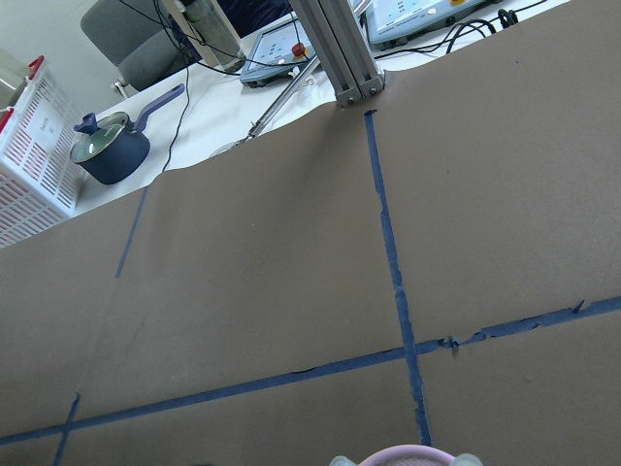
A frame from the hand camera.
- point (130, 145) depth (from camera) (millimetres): 1041
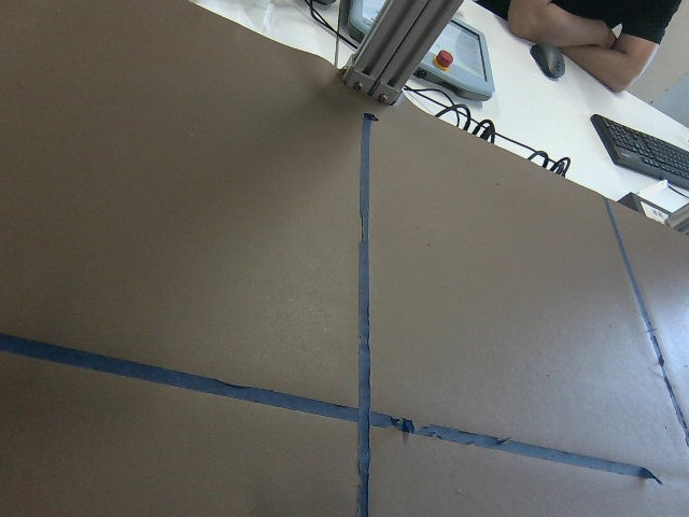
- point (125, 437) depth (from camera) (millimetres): 288
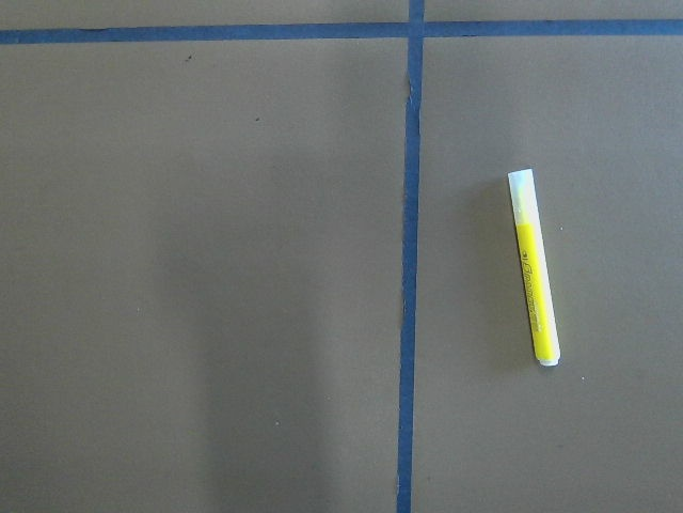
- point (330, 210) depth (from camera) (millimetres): 348
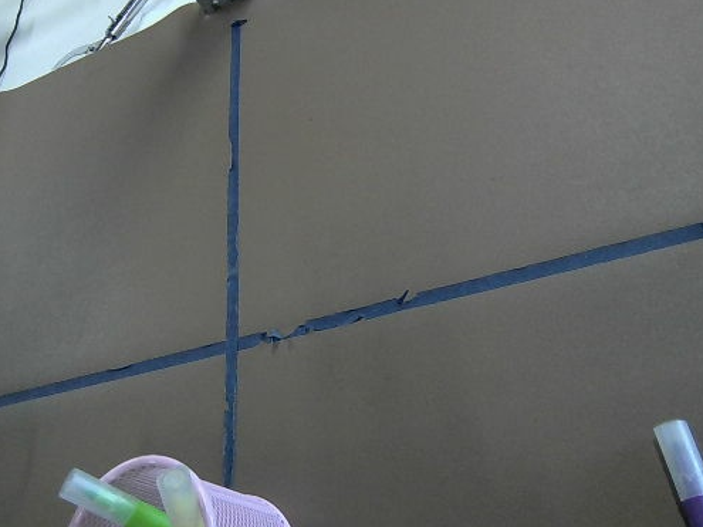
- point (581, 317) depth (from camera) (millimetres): 380
